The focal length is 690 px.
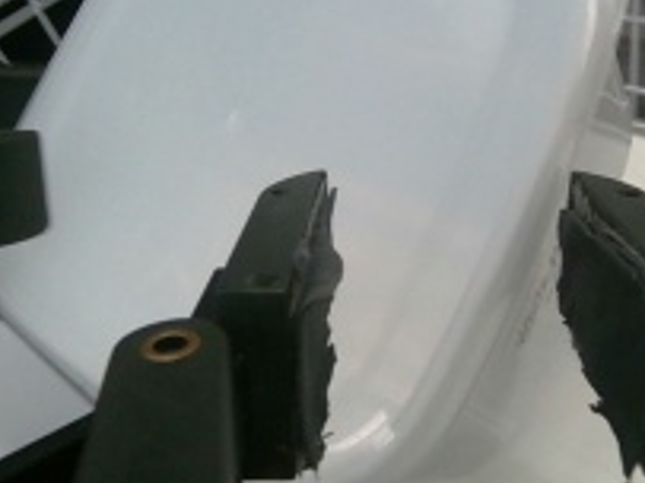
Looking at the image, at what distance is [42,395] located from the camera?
1.552 feet

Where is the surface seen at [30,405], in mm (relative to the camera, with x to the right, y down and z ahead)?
(-186, 104, 471)

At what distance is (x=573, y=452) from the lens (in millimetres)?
333

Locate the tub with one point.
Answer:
(338, 128)

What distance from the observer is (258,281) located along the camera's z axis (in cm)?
7.9

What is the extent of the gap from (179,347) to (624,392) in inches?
2.20

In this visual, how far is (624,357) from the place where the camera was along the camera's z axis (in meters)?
0.087

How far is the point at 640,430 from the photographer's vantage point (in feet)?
0.269

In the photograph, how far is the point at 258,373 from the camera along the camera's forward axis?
8.0cm

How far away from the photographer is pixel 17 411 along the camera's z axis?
471 mm

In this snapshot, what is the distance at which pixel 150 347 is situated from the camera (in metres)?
0.073

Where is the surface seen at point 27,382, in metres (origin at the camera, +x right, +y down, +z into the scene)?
(-0.194, 0.093, 0.485)
